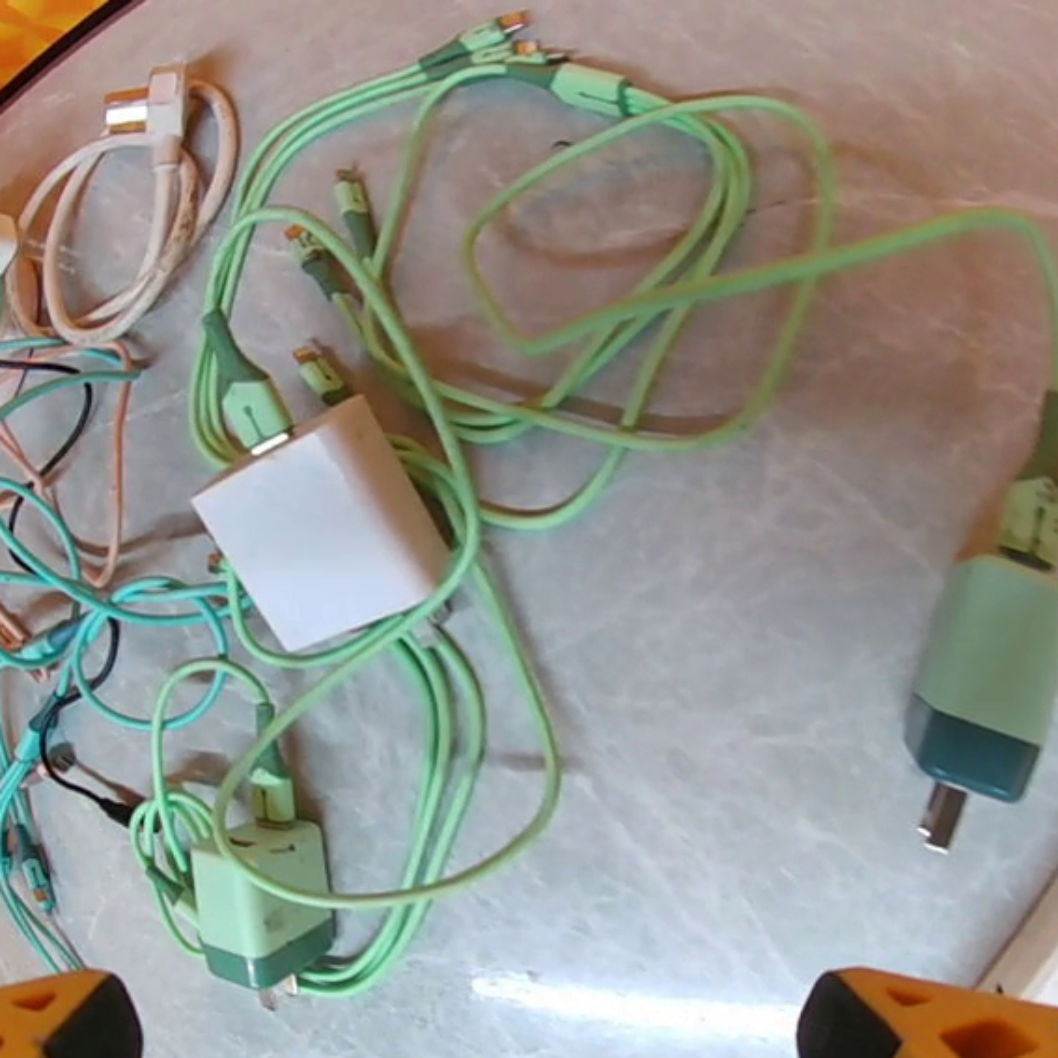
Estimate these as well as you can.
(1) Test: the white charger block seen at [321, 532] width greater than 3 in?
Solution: no
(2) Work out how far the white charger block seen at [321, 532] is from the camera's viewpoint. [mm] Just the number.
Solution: 188
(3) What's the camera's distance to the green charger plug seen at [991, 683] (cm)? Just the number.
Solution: 12.6
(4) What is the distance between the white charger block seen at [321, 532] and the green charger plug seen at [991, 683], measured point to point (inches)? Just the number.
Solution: 6.0
